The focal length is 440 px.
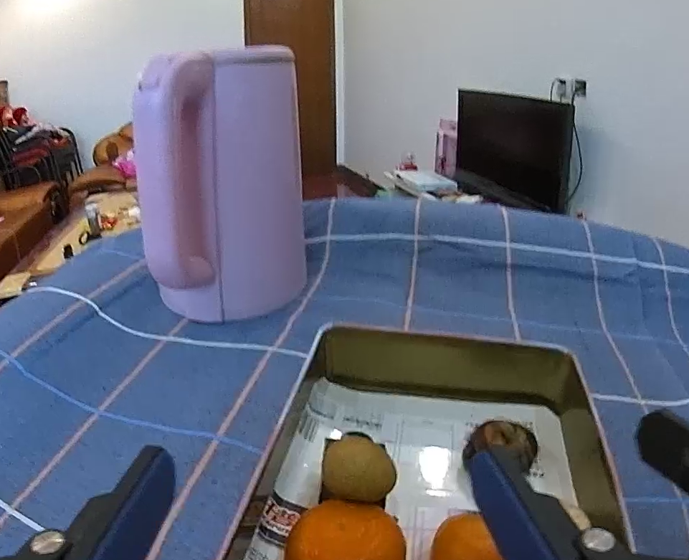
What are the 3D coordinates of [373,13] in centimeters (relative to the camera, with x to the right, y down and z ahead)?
(26.6, -221.1, 313.4)

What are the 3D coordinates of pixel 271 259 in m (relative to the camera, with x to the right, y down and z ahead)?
(-0.058, -0.017, 0.349)

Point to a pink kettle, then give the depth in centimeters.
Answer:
[223, 181], 30.1 centimeters

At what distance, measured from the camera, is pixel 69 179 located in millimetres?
3222

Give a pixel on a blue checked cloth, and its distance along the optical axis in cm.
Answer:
(477,274), 39.3 cm

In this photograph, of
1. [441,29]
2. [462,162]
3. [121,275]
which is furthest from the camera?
[441,29]

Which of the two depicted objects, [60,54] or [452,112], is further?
[60,54]

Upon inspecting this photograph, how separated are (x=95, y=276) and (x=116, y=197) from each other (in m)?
2.30

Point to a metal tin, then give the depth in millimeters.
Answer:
[449, 346], 244 millimeters

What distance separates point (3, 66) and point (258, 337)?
14.951 ft

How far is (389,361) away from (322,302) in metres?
0.13

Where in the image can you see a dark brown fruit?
[502,437]

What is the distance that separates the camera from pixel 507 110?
1.69 meters

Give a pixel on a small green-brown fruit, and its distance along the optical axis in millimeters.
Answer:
(357, 470), 153 millimeters

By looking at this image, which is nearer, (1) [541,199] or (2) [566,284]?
(2) [566,284]

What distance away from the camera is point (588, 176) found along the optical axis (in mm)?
1499

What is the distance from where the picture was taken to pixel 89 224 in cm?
160.3

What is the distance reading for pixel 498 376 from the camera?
9.69 inches

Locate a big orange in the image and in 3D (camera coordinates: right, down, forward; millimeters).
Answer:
(345, 556), at (1, 95, 130)

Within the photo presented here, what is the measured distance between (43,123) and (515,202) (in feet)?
12.57

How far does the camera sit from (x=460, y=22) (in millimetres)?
2101

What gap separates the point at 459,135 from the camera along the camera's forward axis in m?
2.08

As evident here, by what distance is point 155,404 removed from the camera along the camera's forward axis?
0.25m
